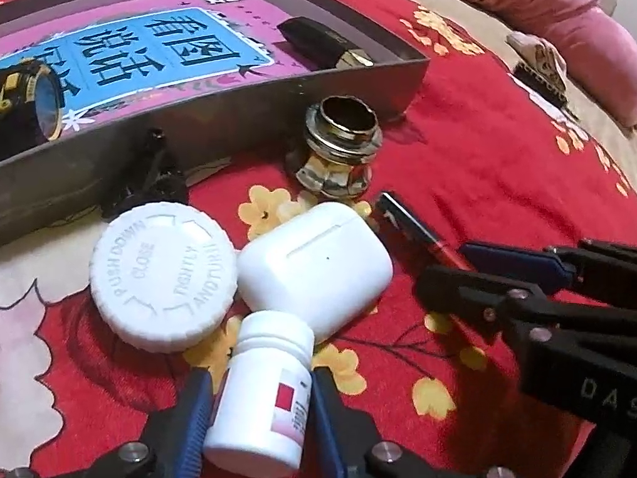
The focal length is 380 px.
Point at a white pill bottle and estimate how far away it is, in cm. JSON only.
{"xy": [260, 409], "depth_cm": 9.4}
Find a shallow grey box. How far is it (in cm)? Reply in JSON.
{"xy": [58, 179], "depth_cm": 12.3}
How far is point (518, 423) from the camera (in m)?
0.121
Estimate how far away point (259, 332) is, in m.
0.115
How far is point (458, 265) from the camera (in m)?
0.144
